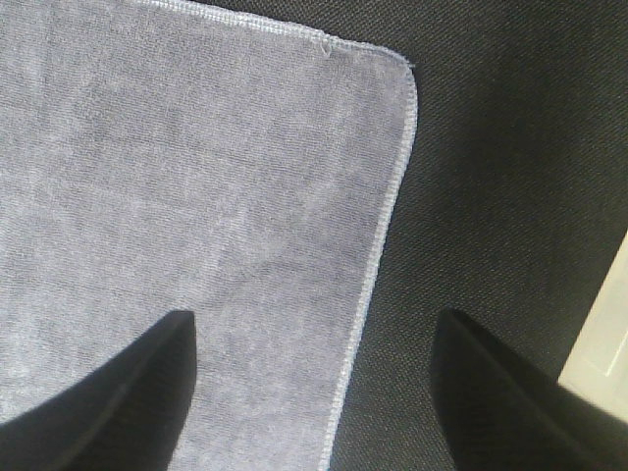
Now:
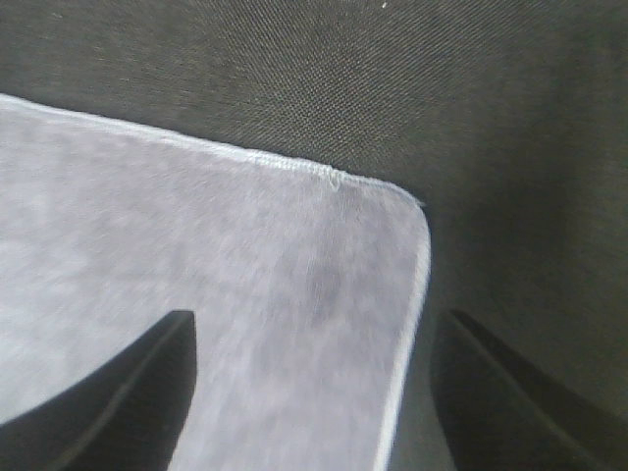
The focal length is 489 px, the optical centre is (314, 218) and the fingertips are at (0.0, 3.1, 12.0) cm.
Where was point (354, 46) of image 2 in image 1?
out of view
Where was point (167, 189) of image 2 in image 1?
[158, 55]
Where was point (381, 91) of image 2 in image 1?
out of view
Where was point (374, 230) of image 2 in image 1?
[364, 96]
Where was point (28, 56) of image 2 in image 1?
out of view
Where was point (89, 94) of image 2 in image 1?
out of view
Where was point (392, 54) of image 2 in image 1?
out of view
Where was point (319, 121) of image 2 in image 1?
out of view
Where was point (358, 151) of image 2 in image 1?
[350, 16]
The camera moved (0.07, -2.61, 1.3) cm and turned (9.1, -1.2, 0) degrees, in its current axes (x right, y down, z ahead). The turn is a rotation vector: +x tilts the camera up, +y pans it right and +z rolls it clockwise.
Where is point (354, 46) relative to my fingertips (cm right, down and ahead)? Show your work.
In image 1: out of view, so can't triangulate
Depth ≈ 23.8 cm
Right of the camera = (x - centre x) × depth / focal length = (354 - 314) × 23.8 / 489 = 1.9 cm
Down from the camera = (y - centre y) × depth / focal length = (46 - 218) × 23.8 / 489 = -8.4 cm
Offset = (right, down, depth) - fingertips = (1.9, -8.4, 23.8) - (0.0, 3.1, 12.0) = (1.9, -11.5, 11.8) cm
Would closing now pinch that exact spot? no
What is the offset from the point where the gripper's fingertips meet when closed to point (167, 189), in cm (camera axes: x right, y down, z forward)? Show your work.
In image 1: (158, 55)
Lens distortion: small
With the camera's turn undone = (158, 55) rotated by (-9.1, 1.2, 0) degrees = (175, 138)
Parallax in y = 138 - 189 = -51 px
Pixels from centre = 138 - 218 = -80 px
Depth = (focal length × move down - pixels from centre × move ahead) / parallax = (489 × (-2.61) - (-80) × 1.3) / (-51) = (-1276.29 - (-104)) / (-51) = -1172.29 / (-51) = 23.0 cm
Right of the camera = (x - centre x) × depth / focal length = (167 - 314) × 23.0 / 489 = -6.9 cm
Down from the camera = (y - centre y) × depth / focal length = (189 - 218) × 23.0 / 489 = -1.4 cm
Offset = (right, down, depth) - fingertips = (-6.9, -1.4, 23.0) - (0.0, 3.1, 12.0) = (-6.9, -4.5, 11.0) cm
Would closing now pinch that exact spot? no
